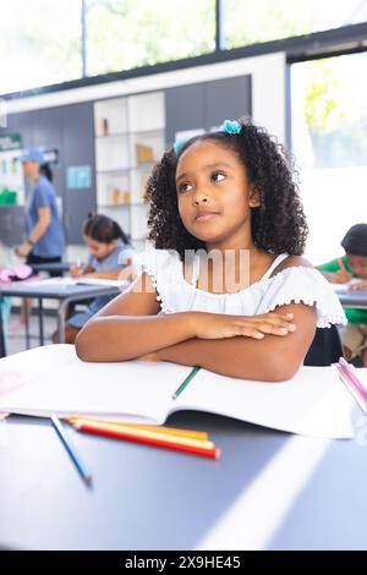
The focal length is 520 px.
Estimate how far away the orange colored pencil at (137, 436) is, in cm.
50.9
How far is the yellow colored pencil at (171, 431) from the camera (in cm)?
52.8
